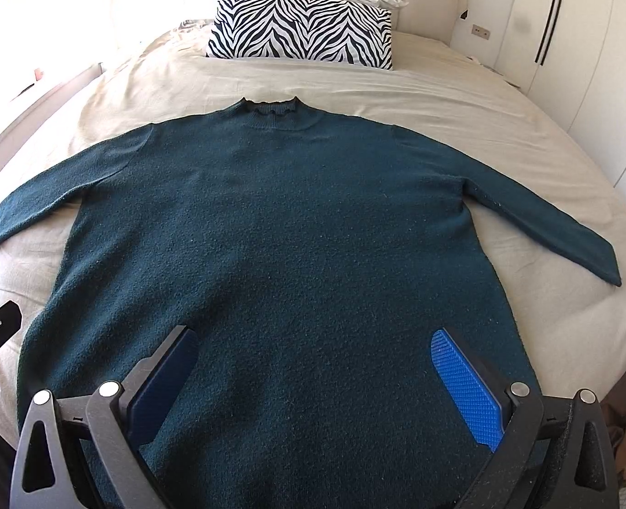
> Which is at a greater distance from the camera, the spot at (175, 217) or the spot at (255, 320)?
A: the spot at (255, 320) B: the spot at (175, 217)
B: the spot at (175, 217)
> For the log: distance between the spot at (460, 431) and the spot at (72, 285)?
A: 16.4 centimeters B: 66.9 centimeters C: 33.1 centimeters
C: 33.1 centimeters
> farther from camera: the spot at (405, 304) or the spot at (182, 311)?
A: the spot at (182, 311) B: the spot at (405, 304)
B: the spot at (405, 304)
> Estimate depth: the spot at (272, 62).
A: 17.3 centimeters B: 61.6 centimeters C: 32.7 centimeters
B: 61.6 centimeters
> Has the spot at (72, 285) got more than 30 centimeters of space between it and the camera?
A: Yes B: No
B: No
